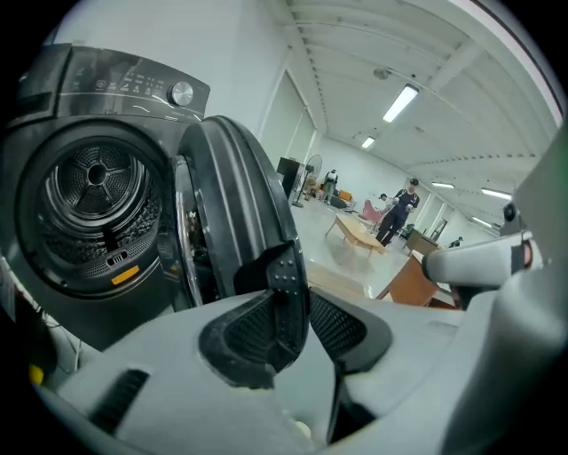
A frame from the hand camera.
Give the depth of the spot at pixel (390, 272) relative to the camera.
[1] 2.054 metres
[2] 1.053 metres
[1] 2.054 metres
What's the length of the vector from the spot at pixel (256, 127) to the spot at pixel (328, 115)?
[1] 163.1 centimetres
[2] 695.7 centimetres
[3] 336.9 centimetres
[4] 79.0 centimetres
[3] 336.9 centimetres
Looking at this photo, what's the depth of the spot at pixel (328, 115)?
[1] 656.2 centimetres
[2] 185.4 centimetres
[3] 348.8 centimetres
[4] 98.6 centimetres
[3] 348.8 centimetres
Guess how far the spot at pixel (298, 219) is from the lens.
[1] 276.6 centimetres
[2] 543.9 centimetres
[1] 276.6 centimetres
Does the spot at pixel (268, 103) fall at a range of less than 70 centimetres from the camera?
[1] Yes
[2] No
[2] No
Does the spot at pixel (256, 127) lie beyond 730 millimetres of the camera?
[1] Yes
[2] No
[1] Yes
